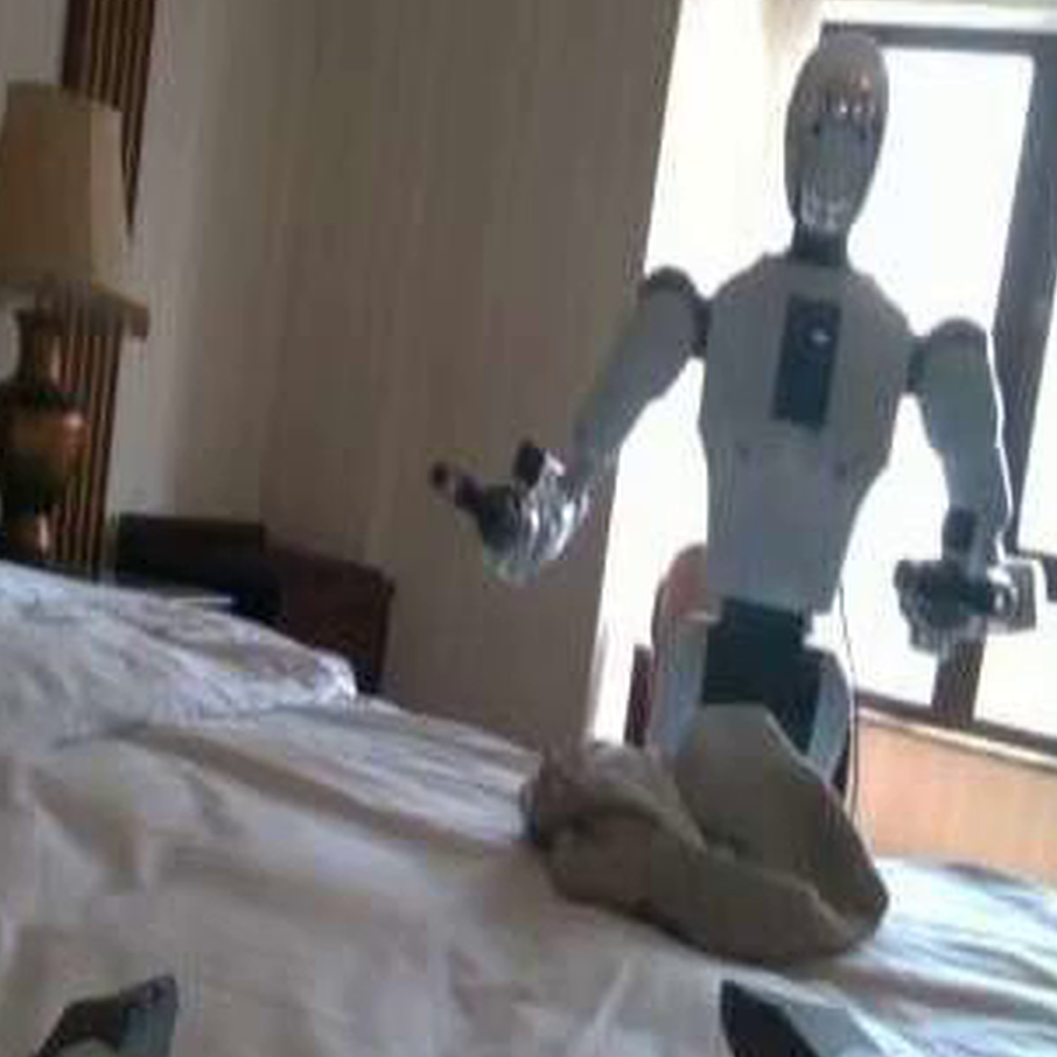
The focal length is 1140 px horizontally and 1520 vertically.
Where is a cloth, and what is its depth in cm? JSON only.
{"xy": [747, 897], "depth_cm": 96.5}
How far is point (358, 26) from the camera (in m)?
3.64
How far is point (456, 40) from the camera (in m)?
3.56
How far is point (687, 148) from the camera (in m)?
3.61
